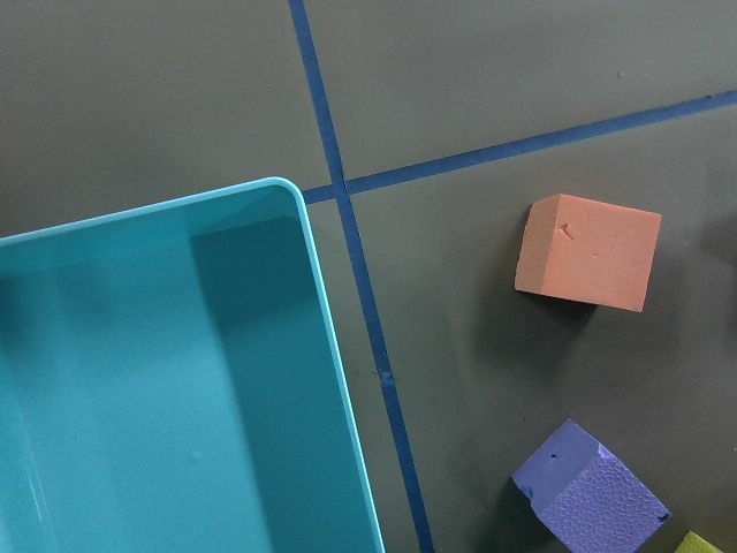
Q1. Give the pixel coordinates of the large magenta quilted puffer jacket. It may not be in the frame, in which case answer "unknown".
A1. unknown

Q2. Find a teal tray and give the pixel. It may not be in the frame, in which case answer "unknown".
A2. (161, 381)

